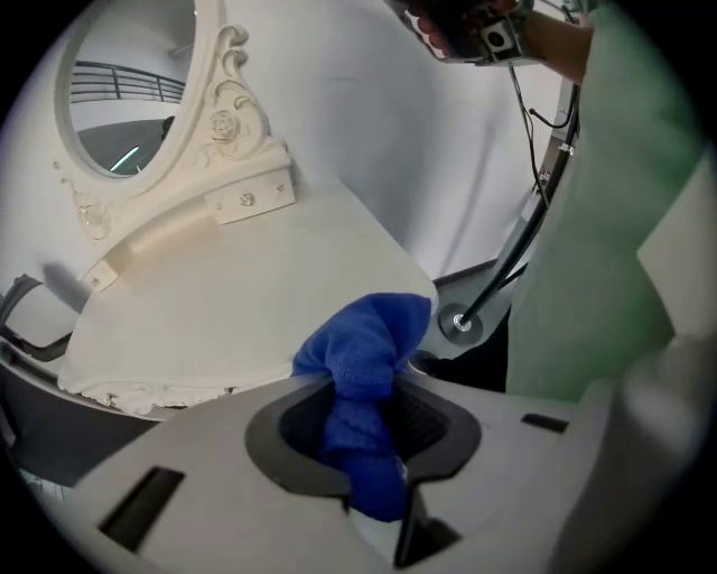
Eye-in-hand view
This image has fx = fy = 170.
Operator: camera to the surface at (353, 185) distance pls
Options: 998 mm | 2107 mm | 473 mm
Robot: 473 mm
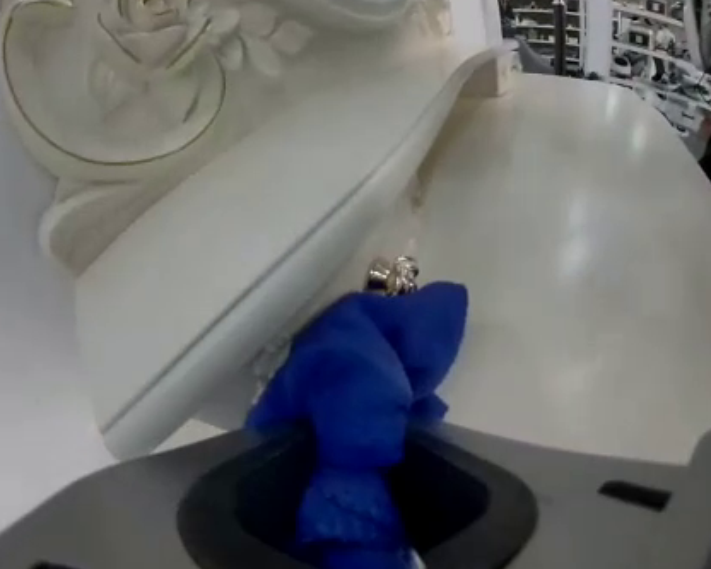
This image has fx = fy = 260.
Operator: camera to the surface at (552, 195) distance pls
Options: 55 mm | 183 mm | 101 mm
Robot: 183 mm
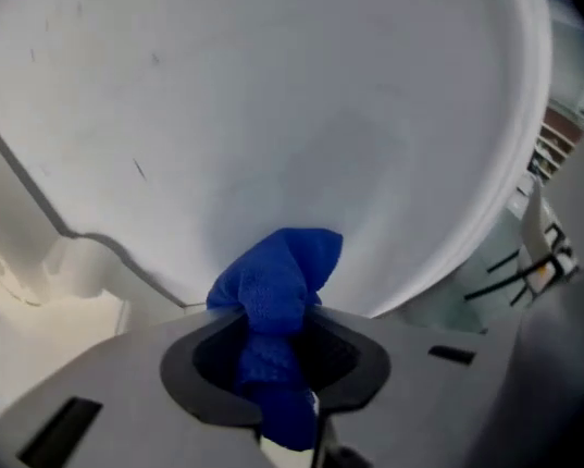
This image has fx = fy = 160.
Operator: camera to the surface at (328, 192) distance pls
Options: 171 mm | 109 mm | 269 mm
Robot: 109 mm
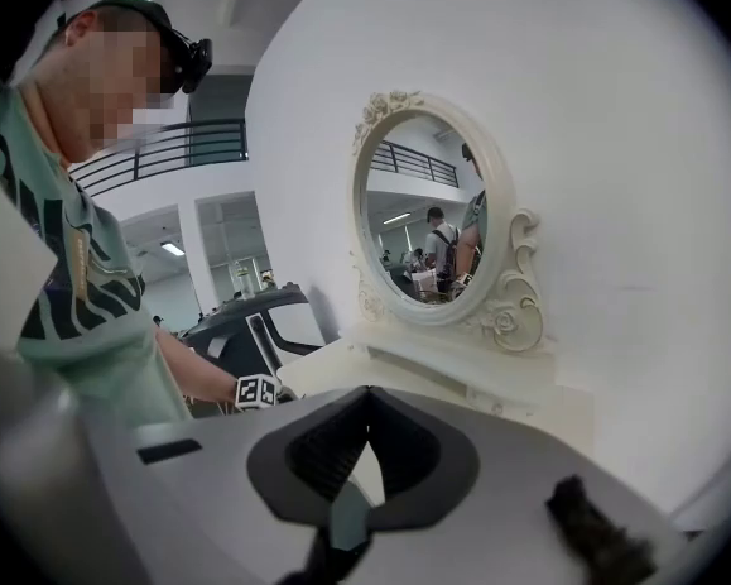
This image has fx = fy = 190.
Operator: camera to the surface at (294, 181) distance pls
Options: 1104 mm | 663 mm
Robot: 1104 mm
